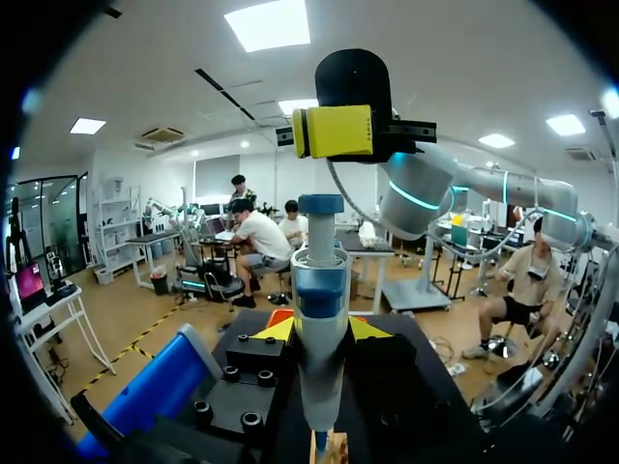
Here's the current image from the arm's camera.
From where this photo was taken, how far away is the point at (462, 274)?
3.15 m
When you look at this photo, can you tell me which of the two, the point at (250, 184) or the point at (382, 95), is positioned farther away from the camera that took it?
The point at (250, 184)
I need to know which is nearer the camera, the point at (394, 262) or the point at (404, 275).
The point at (404, 275)
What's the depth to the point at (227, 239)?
2.21 m
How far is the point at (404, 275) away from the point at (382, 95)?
3.53 m
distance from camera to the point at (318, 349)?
0.08 m
